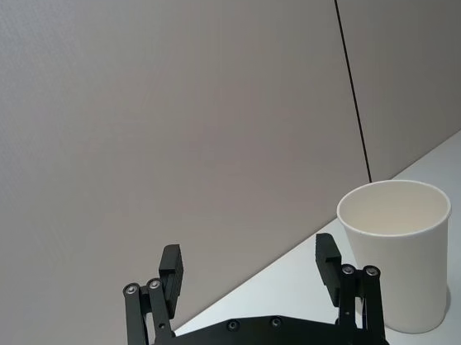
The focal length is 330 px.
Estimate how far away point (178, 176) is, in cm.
35.7
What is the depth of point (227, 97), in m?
0.377
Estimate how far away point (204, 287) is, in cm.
38.9
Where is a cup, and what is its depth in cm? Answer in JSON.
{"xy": [396, 254], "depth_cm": 24.5}
